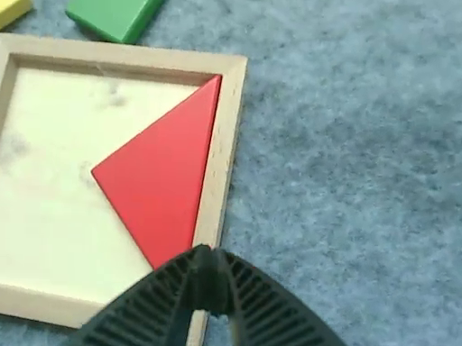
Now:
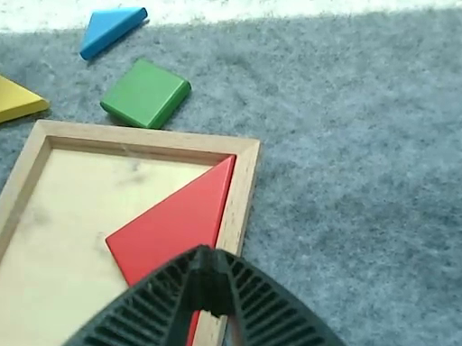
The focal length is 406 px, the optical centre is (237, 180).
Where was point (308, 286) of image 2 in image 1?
[297, 211]
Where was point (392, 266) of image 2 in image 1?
[380, 190]
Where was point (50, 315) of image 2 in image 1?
[46, 245]
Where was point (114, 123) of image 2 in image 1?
[84, 36]
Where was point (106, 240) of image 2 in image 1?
[92, 171]
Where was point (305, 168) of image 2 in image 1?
[296, 89]
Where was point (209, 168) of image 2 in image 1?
[194, 89]
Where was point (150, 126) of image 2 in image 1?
[124, 41]
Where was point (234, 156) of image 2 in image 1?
[219, 76]
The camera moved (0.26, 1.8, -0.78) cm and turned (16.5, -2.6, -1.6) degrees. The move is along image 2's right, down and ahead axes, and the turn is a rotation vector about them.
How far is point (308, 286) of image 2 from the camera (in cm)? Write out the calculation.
Match in image 1: (297, 211)
Lens distortion: small
With the camera's turn undone = (297, 211) rotated by (-16.5, 2.6, 1.6) degrees = (318, 338)
Disparity in y = 338 - 286 = 52 px
Pixels from centre = 338 - 180 = 158 px
Depth = (focal length * move down - pixels from centre * move ahead) / disparity = (406 * 1.8 - 158 * (-0.78)) / 52 = (730.8 - (-123.24)) / 52 = 854.04 / 52 = 16.4 cm
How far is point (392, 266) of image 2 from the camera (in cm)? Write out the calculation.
Match in image 1: (380, 190)
Lens distortion: small
With the camera's turn undone = (380, 190) rotated by (-16.5, 2.6, 1.6) degrees = (407, 317)
Disparity in y = 317 - 266 = 51 px
Pixels from centre = 317 - 180 = 137 px
Depth = (focal length * move down - pixels from centre * move ahead) / disparity = (406 * 1.8 - 137 * (-0.78)) / 51 = (730.8 - (-106.86)) / 51 = 837.66 / 51 = 16.4 cm
